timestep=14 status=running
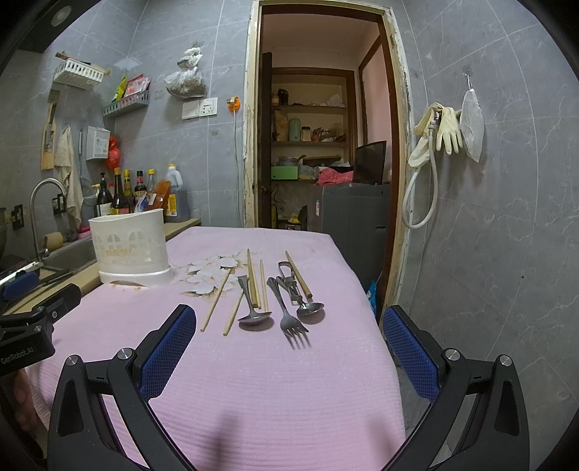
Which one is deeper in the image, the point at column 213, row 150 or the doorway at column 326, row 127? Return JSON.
{"answer": "doorway at column 326, row 127"}
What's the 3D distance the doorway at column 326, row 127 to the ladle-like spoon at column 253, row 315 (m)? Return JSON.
{"answer_m": 2.215}
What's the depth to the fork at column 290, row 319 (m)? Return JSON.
{"answer_m": 0.269}
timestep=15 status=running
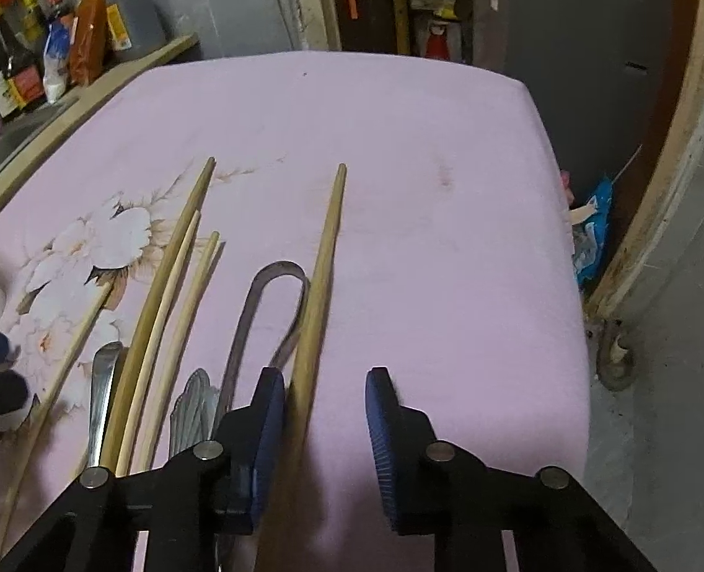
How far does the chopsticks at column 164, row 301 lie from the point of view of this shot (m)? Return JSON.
{"answer_m": 0.171}
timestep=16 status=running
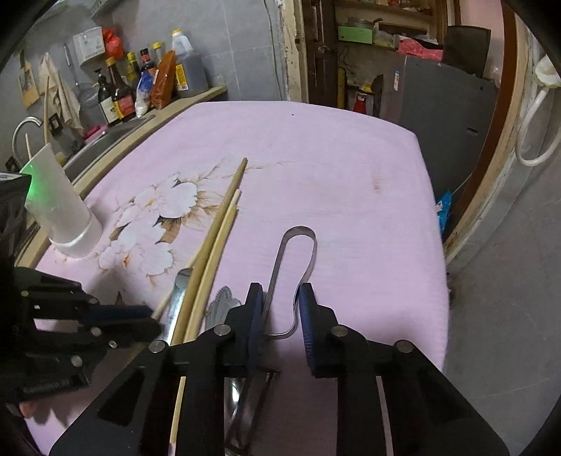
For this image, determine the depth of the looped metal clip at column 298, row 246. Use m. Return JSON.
{"answer_m": 0.155}
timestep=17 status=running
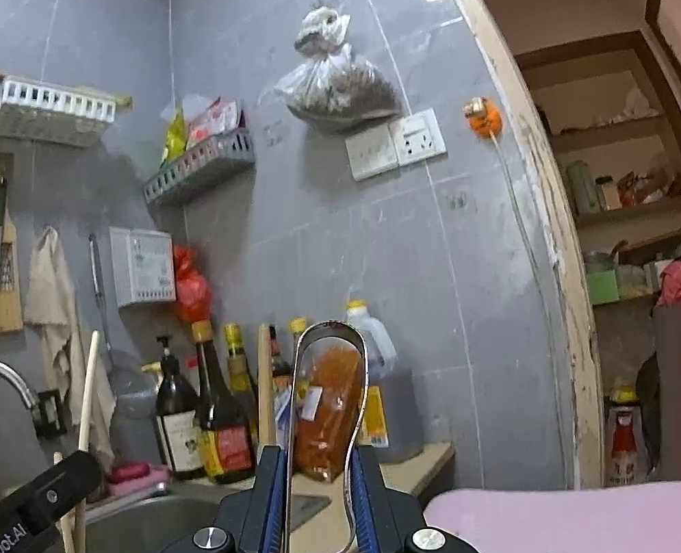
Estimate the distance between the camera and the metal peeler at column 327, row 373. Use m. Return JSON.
{"answer_m": 0.639}
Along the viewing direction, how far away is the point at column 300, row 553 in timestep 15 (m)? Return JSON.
{"answer_m": 0.101}
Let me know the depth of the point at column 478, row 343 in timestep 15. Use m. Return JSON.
{"answer_m": 0.142}
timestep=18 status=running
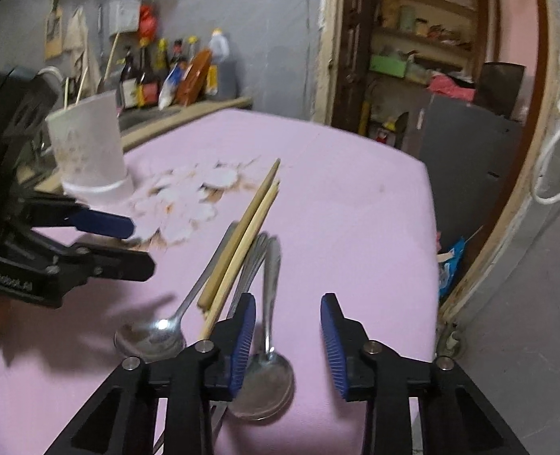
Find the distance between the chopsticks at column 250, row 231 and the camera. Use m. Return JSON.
{"answer_m": 0.214}
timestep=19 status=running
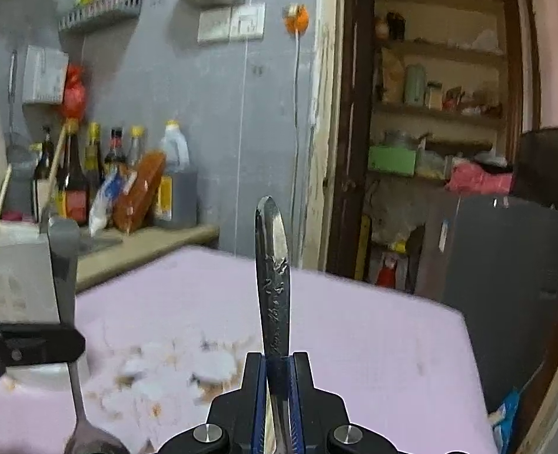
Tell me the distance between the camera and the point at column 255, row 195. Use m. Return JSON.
{"answer_m": 0.833}
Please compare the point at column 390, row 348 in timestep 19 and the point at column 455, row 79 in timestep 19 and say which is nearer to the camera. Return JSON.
{"answer": "point at column 390, row 348 in timestep 19"}
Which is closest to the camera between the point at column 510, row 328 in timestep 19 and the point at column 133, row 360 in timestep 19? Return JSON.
{"answer": "point at column 133, row 360 in timestep 19"}
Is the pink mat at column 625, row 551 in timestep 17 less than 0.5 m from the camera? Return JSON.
{"answer": true}
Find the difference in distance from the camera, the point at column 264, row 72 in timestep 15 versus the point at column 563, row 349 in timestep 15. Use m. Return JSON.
{"answer_m": 0.190}
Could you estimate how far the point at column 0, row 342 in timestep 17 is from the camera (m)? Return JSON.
{"answer_m": 0.529}
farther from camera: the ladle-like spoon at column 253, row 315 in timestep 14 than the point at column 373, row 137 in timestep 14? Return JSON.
{"answer": false}
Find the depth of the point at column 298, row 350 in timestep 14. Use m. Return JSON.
{"answer_m": 0.215}
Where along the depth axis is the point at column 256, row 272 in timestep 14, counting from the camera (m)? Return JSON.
{"answer_m": 0.409}
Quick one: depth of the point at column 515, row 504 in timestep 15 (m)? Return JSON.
{"answer_m": 0.064}
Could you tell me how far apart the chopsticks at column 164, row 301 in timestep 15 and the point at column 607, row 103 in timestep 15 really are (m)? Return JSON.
{"answer_m": 1.120}
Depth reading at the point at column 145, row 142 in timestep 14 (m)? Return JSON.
{"answer_m": 0.852}
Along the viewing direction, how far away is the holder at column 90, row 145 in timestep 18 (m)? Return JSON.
{"answer_m": 0.205}
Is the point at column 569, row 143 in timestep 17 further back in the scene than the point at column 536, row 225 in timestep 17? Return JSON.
{"answer": true}
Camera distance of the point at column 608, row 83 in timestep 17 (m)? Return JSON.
{"answer_m": 1.606}
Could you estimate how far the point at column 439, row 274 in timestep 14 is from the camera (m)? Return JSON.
{"answer_m": 0.798}
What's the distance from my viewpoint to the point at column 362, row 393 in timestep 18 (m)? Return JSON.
{"answer_m": 0.060}
